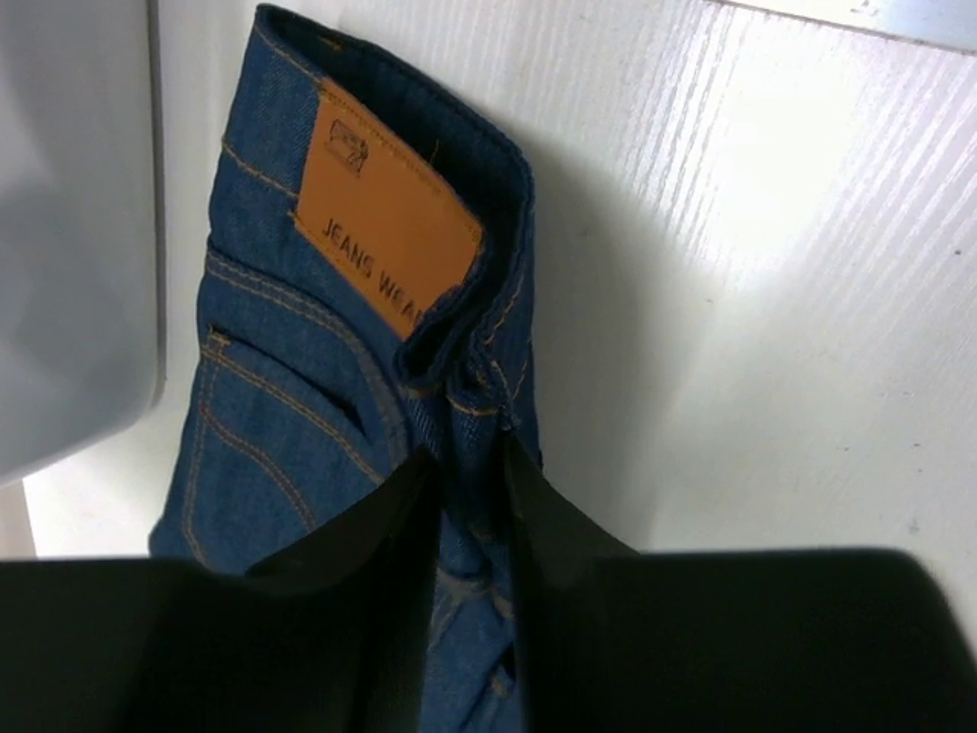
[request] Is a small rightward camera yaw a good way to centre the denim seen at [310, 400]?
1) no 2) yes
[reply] 1
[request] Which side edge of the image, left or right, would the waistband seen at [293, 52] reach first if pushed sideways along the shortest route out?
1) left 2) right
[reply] 1
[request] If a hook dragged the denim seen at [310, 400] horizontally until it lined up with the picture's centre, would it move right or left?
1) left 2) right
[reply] 2
